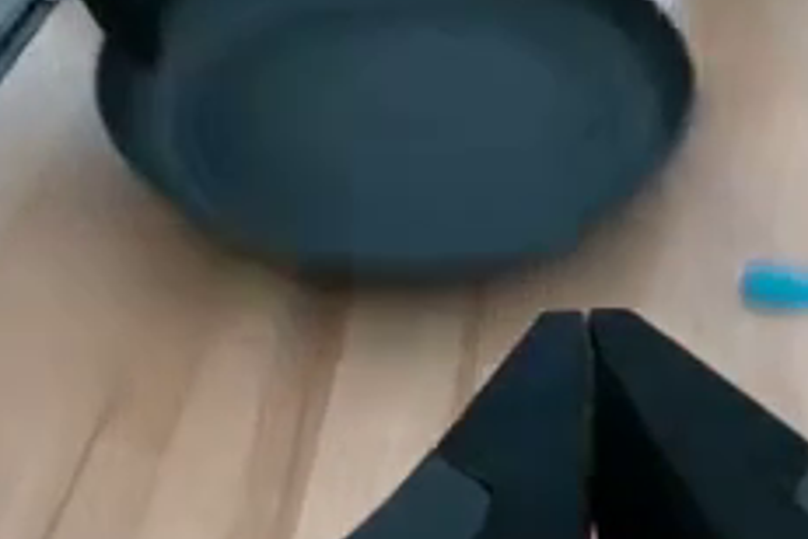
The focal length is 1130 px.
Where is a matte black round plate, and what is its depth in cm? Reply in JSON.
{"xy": [407, 103], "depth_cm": 49.8}
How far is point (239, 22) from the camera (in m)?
0.53
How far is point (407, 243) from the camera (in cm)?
41.8
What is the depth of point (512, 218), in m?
0.44
